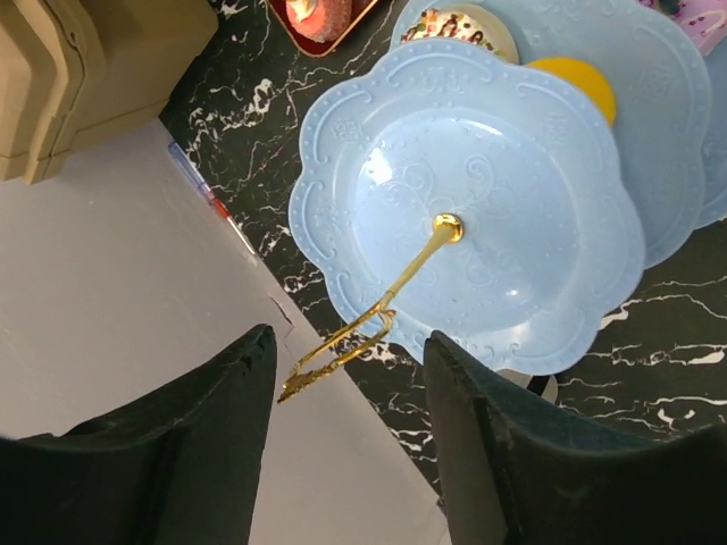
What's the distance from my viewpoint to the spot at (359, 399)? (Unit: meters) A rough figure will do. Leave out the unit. 0.70
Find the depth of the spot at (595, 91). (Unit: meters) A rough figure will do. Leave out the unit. 0.24
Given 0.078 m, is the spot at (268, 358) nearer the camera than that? No.
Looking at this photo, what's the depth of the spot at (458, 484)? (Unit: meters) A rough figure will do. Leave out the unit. 0.10
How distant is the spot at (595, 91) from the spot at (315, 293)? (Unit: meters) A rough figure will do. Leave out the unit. 0.45
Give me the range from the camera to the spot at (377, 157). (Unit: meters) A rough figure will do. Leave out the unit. 0.22
